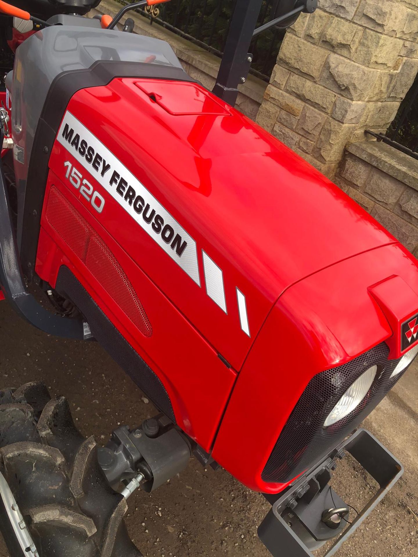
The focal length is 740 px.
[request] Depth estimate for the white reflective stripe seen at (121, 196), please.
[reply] 1.75 m
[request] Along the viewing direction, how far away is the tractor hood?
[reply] 1.65 m
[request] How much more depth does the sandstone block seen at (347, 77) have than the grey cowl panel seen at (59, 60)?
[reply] 1.41 m
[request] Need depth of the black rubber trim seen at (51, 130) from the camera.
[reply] 1.89 m
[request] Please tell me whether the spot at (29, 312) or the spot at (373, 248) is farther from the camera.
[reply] the spot at (29, 312)
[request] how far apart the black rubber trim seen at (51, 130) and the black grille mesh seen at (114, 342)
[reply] 0.57 m
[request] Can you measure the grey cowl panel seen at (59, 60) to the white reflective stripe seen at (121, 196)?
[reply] 0.44 m
